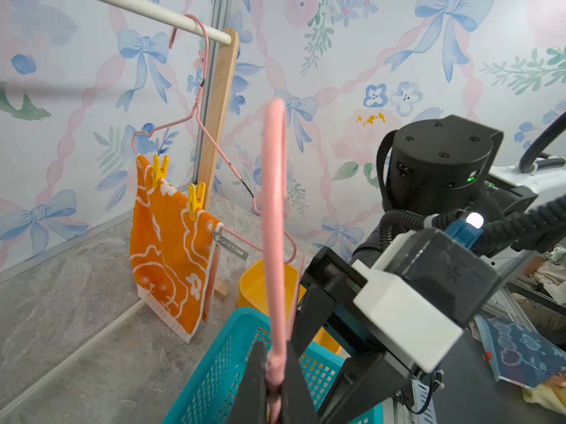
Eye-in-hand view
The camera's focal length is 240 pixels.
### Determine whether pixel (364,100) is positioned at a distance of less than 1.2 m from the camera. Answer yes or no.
yes

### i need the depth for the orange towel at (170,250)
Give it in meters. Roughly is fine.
Somewhere near 0.42 m.

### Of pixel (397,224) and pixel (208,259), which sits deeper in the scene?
Pixel (208,259) is farther.

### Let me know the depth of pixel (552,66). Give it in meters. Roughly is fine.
0.54 m or so.

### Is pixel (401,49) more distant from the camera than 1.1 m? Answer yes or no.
no

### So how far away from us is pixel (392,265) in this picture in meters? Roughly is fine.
0.10 m from the camera.

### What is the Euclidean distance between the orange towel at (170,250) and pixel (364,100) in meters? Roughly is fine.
roughly 0.60 m

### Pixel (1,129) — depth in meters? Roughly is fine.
Roughly 0.36 m.

